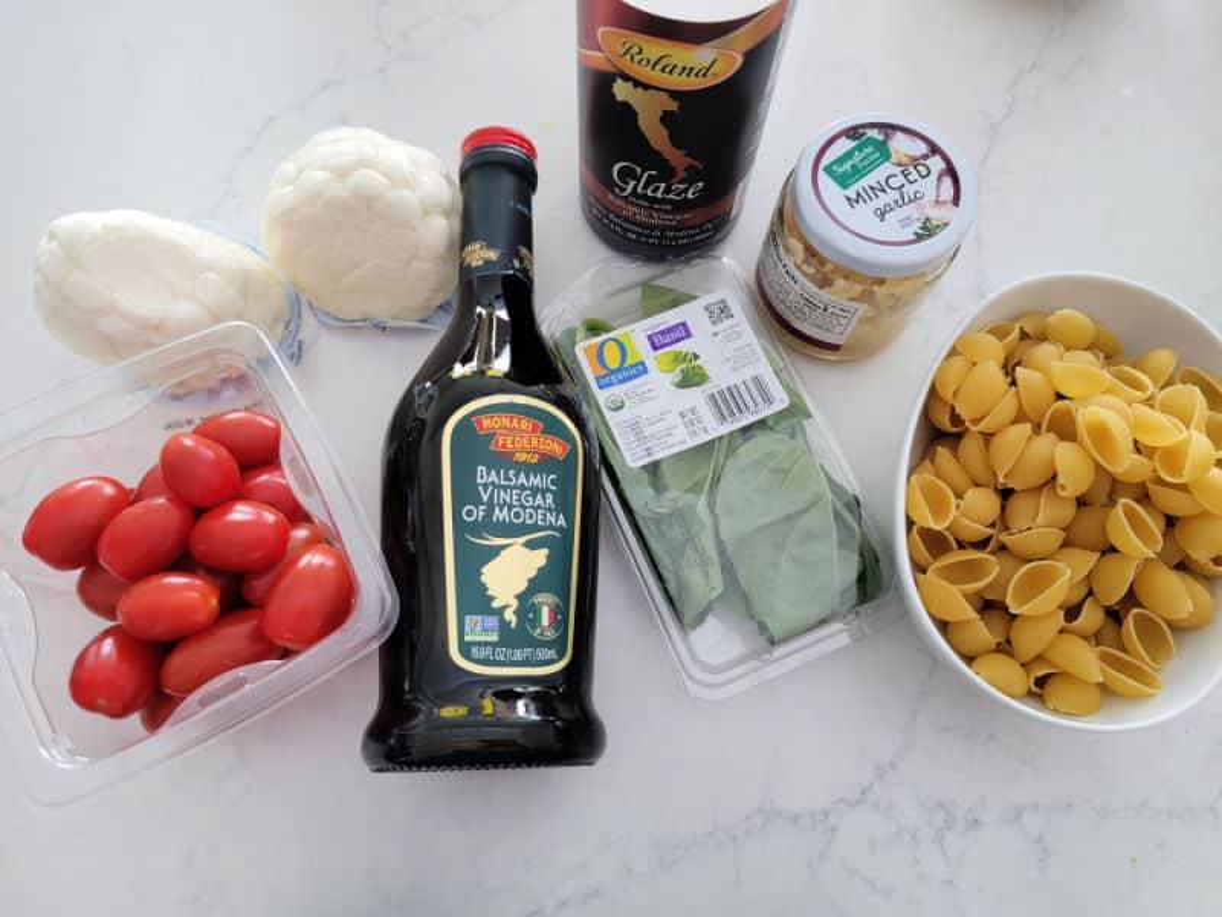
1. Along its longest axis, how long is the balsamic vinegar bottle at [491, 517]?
8.8 in.
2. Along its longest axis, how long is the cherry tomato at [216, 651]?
1.5 in.
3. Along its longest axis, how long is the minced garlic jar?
3.6 in.
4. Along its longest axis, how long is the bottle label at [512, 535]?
3.8 in.
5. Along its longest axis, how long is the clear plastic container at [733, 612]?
6.7 in.
